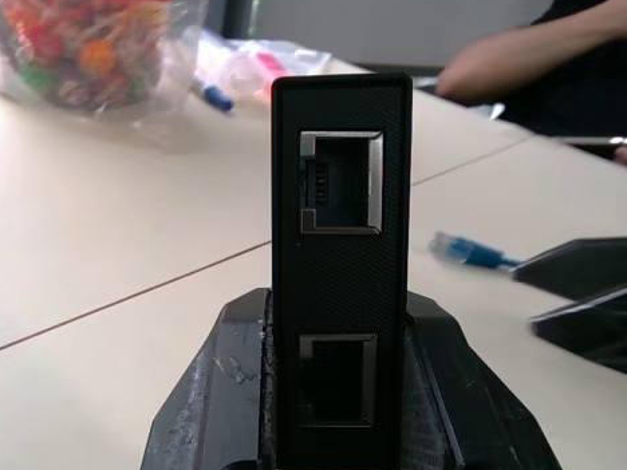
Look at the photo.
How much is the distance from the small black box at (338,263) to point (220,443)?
~3.1 cm.
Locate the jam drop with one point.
I can't spot any jam drop.
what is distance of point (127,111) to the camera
~39.2 cm.
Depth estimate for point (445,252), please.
~29.5 cm.
